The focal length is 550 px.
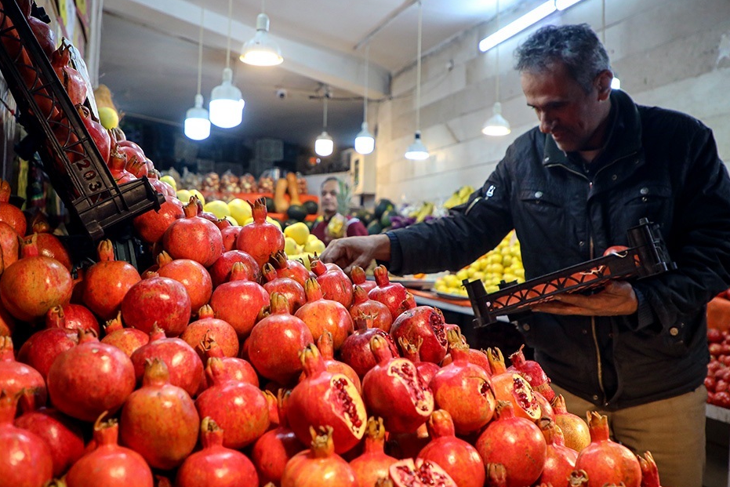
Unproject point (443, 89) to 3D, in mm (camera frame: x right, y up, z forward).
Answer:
(1264, 2510, 9120)

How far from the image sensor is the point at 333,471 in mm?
745

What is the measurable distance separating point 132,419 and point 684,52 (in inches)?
234

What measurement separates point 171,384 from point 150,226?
58cm

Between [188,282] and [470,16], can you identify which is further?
[470,16]

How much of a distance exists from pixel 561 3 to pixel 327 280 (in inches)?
250

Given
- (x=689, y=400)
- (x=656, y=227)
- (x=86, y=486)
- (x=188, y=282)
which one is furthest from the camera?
(x=689, y=400)

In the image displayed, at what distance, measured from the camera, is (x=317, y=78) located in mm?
9829

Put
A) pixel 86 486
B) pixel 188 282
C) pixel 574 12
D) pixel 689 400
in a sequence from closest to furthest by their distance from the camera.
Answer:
pixel 86 486 < pixel 188 282 < pixel 689 400 < pixel 574 12

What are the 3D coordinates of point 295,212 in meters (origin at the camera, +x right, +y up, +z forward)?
(-0.97, 0.43, 7.70)

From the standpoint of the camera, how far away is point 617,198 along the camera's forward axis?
7.27 ft

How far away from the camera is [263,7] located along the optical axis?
7.51 m

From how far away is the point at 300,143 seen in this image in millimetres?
16927

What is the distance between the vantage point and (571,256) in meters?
2.33

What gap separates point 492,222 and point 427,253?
0.42 metres

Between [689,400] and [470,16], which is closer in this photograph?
[689,400]

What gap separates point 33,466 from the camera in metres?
0.67

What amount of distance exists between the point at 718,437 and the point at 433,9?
20.2 ft

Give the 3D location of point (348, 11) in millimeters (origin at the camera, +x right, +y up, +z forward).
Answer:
(-245, 3352, 7950)

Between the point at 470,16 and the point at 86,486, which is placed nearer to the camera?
the point at 86,486

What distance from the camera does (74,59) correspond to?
153cm

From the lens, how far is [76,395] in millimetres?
746

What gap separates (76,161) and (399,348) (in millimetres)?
785
